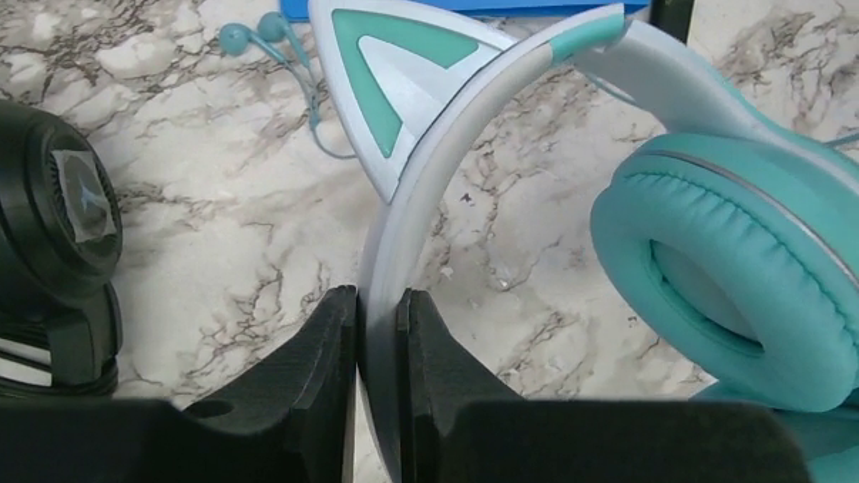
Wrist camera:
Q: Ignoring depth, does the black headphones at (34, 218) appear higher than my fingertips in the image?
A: yes
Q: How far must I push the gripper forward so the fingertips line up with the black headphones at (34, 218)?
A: 60 mm
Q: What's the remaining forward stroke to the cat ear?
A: 38 mm
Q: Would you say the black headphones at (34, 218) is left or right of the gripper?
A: left
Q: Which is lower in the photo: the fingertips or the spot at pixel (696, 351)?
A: the spot at pixel (696, 351)
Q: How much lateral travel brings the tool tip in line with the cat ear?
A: 4 mm right
